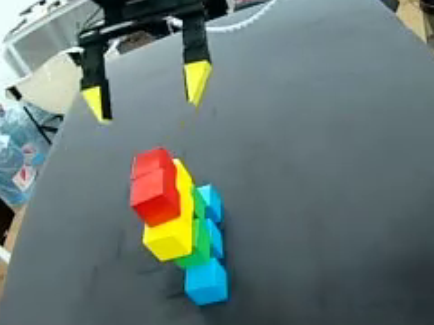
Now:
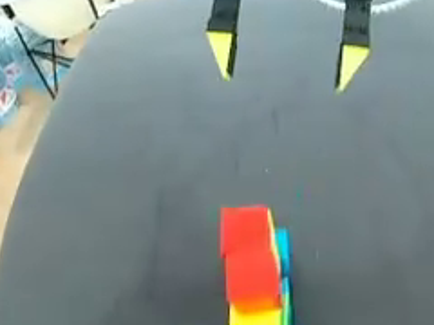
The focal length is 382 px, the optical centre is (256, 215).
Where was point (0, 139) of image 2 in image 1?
[26, 213]
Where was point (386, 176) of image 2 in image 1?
[304, 138]
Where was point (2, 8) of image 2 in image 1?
[9, 90]
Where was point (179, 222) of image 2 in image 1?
hidden
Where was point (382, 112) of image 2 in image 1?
[303, 93]
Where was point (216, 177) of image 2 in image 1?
hidden
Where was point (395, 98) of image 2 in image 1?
[315, 80]
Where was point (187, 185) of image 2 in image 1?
hidden
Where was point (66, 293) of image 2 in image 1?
[57, 277]
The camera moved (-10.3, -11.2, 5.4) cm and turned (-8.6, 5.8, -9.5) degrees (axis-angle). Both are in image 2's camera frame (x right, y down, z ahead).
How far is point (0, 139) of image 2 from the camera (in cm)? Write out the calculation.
Match in image 1: (26, 213)
Lens distortion: too large to triangulate
Depth by eye ≈ 169.2 cm
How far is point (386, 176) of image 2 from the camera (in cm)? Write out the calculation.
Match in image 1: (304, 138)
Lens distortion: too large to triangulate
Depth by eye ≈ 38.7 cm
